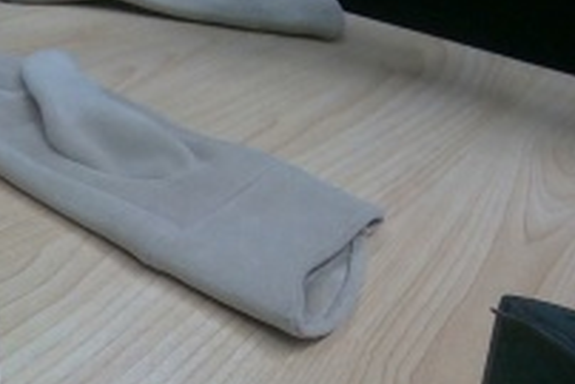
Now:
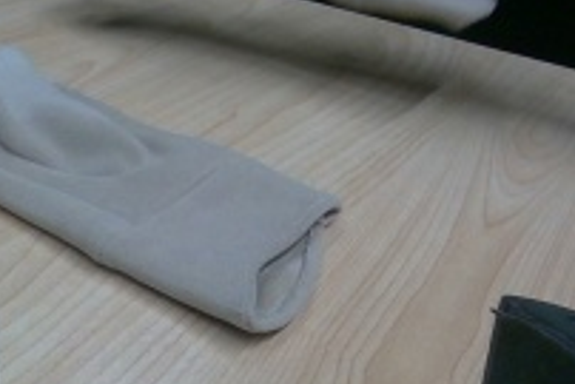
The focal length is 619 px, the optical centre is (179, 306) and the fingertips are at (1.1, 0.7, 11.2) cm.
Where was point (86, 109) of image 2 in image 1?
[134, 114]
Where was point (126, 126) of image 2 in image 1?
[172, 131]
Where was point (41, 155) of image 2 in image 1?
[89, 157]
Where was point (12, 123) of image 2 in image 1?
[61, 125]
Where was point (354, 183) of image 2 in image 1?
[395, 193]
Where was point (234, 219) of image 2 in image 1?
[279, 226]
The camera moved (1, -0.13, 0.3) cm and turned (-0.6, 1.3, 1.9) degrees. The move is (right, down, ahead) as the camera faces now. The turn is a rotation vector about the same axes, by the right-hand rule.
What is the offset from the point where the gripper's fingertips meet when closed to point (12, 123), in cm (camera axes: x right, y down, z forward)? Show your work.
Match in image 1: (61, 125)
Lens distortion: small
With the camera's turn undone = (61, 125) rotated by (0.6, -1.3, -1.9) degrees = (40, 121)
Shift in x = 40 - 12 = 28 px
Pixels from centre = 40 - 179 = -139 px
Depth = (focal length × move right - pixels from centre × move ahead) / shift = (619 × 1 - (-139) × 0.3) / 28 = (619 - (-41.7)) / 28 = 660.7 / 28 = 23.6 cm
Right of the camera = (x - centre x) × depth / focal length = (12 - 179) × 23.6 / 619 = -6.4 cm
Down from the camera = (y - centre y) × depth / focal length = (123 - 306) × 23.6 / 619 = -7.0 cm
From the fingertips = (right, down, depth) - fingertips = (-6.4, -7.0, 23.6) - (1.1, 0.7, 11.2) = (-7.5, -7.7, 12.4) cm
Between the fingers? no
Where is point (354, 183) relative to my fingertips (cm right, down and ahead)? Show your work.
Match in image 1: (395, 193)
Lens distortion: small
With the camera's turn undone = (395, 193) rotated by (0.6, -1.3, -1.9) degrees = (376, 180)
Shift in x = 376 - 354 = 22 px
Pixels from centre = 376 - 179 = 197 px
Depth = (focal length × move right - pixels from centre × move ahead) / shift = (619 × 1 - 197 × 0.3) / 22 = (619 - 59.1) / 22 = 559.9 / 22 = 25.4 cm
Right of the camera = (x - centre x) × depth / focal length = (354 - 179) × 25.4 / 619 = 7.2 cm
Down from the camera = (y - centre y) × depth / focal length = (183 - 306) × 25.4 / 619 = -5.0 cm
From the fingertips = (right, down, depth) - fingertips = (7.2, -5.0, 25.4) - (1.1, 0.7, 11.2) = (6.1, -5.7, 14.2) cm
Between the fingers? no
